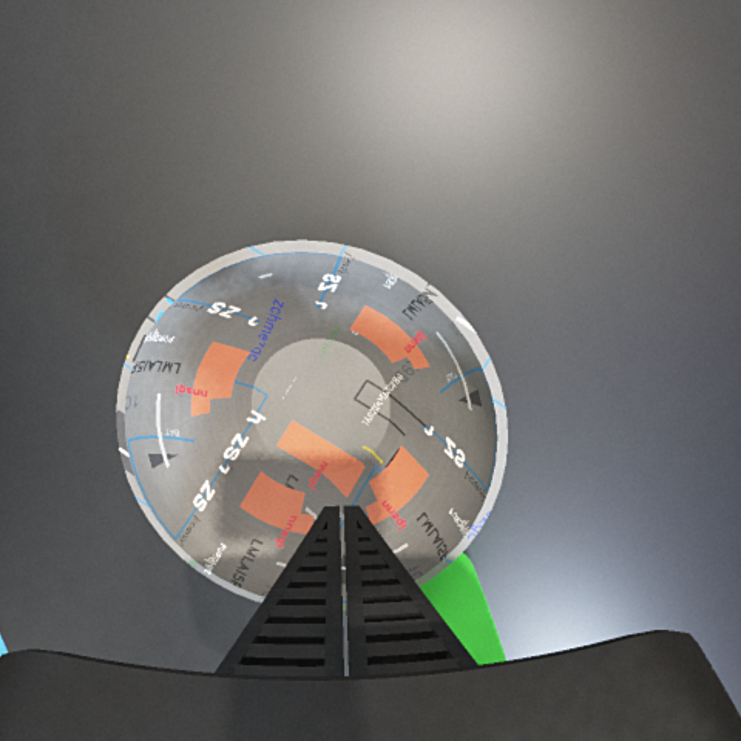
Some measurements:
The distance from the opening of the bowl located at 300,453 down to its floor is 4.2cm.
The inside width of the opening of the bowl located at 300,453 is 10.8cm.
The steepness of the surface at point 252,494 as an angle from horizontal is 49°.
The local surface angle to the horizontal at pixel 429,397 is 49°.
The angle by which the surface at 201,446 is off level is 51°.
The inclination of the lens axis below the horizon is 77°.
